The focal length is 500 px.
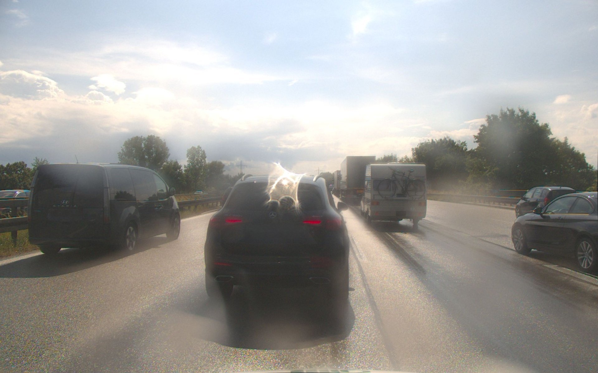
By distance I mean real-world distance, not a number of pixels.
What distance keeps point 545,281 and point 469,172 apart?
2213 inches

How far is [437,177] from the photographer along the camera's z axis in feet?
258

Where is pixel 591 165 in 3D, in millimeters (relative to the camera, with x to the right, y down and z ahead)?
(28391, -1657, 49584)

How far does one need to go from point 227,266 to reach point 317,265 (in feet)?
3.42

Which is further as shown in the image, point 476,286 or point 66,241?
point 66,241

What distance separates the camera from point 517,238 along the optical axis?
12.3 m

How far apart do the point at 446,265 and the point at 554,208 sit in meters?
2.93

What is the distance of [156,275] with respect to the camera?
28.1ft

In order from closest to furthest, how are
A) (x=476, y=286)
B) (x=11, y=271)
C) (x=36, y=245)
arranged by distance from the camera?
(x=476, y=286)
(x=11, y=271)
(x=36, y=245)

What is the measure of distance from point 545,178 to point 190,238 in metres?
41.6

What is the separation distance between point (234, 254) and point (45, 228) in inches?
232

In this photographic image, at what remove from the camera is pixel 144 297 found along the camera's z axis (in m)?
6.90

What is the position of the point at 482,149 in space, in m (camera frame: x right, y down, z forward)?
(17.68, -3.24, 49.87)

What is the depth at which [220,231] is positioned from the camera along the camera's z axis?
19.3 feet

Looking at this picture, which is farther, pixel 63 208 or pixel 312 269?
pixel 63 208

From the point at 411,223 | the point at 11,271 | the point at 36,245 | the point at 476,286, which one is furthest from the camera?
the point at 411,223

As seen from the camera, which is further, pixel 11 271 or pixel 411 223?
pixel 411 223

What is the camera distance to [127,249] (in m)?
10.9

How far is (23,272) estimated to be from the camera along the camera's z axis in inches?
347

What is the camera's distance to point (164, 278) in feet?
26.7

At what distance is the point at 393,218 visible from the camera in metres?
19.7

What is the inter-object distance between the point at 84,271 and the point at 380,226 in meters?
12.0

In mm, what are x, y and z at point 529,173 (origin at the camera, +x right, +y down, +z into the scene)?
(21444, -909, 47722)
